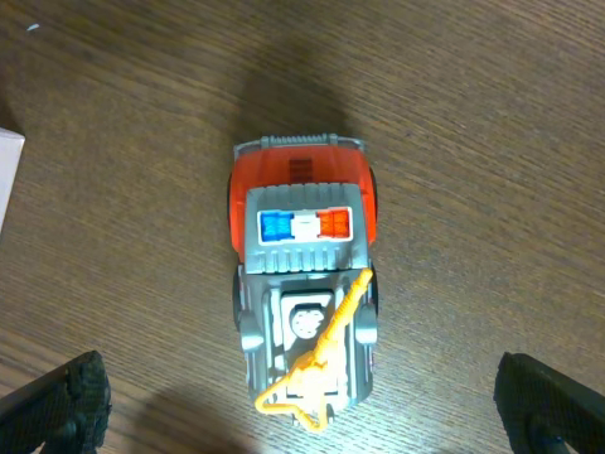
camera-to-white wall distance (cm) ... not visible
pixel of the red-and-grey toy truck ... 305,303
